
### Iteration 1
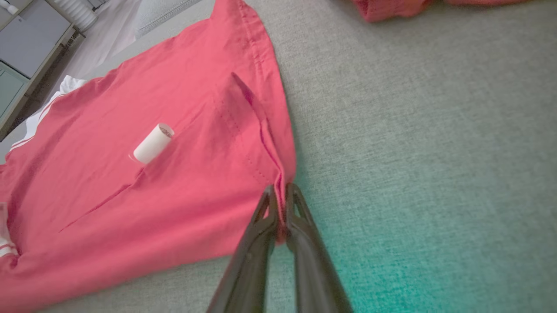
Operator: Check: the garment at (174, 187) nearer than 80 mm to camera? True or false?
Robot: False

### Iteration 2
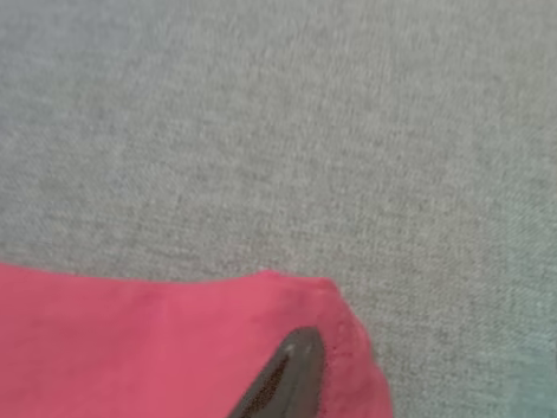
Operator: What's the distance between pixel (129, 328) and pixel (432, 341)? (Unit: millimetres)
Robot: 61
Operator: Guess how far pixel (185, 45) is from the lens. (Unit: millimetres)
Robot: 173
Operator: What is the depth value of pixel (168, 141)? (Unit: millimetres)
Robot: 154
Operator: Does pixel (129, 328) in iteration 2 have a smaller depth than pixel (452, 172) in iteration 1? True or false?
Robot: False
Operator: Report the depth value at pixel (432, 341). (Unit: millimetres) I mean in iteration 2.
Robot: 120

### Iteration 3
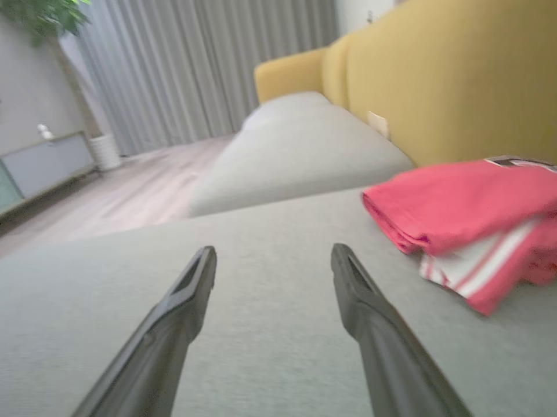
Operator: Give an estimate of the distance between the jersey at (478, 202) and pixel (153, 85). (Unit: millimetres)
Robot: 4106
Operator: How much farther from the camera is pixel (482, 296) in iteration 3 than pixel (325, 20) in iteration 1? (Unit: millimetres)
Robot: 27
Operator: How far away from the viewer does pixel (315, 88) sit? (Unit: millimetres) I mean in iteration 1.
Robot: 139
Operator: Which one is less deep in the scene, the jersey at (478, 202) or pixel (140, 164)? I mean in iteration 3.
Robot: jersey at (478, 202)
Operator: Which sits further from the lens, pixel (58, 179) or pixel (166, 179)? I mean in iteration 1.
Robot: pixel (58, 179)
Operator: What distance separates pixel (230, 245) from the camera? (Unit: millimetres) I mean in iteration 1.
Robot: 117
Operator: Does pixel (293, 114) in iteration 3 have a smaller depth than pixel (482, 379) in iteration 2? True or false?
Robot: False
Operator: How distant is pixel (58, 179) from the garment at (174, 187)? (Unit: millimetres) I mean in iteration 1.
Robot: 158
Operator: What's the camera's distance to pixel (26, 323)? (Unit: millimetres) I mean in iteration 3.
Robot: 279
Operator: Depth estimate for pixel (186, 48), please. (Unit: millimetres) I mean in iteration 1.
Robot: 208
